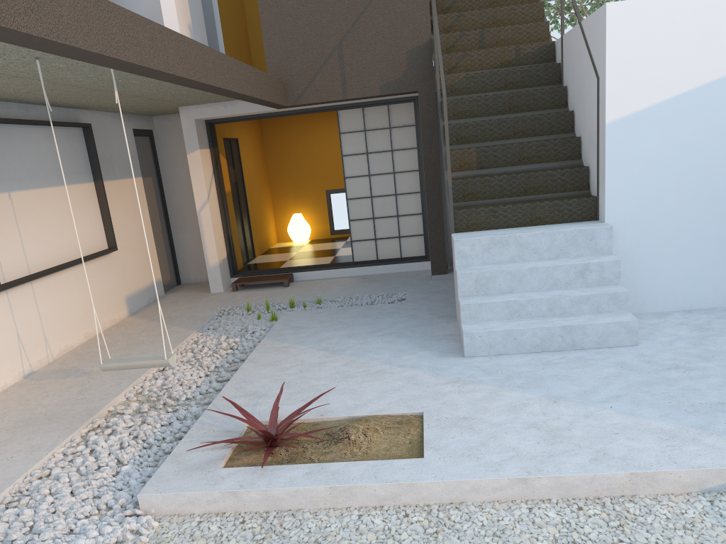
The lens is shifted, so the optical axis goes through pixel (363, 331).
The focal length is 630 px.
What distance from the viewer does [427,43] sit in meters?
6.43

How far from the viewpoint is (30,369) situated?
5210mm

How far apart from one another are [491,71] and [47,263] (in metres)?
4.38

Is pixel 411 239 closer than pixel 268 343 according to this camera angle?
No

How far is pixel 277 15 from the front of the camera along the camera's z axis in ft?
21.2

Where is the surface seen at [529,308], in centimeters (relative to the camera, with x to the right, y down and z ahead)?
(118, -16, 441)

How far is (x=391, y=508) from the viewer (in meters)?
2.82

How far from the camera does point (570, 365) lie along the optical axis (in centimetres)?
399

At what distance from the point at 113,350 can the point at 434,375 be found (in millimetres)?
3165

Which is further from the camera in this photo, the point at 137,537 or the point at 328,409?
the point at 328,409

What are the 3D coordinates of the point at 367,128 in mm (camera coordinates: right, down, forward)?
(55, -2418, 7466)

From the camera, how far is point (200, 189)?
290 inches

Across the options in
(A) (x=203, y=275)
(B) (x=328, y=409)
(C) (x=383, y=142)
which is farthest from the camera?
(A) (x=203, y=275)

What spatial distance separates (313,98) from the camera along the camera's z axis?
263 inches

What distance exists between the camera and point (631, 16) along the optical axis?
4318mm

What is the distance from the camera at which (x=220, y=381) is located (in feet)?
15.4

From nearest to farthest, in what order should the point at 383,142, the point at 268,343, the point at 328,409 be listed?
1. the point at 328,409
2. the point at 268,343
3. the point at 383,142

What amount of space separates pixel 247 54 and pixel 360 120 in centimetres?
333

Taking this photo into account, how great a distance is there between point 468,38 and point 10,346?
5031mm

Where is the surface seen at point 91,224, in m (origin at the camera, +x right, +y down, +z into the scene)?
(-2.73, -1.07, 6.30)

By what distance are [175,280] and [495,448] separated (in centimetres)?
641

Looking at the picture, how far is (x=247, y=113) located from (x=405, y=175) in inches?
78.0

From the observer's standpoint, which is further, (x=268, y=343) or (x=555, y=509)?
(x=268, y=343)
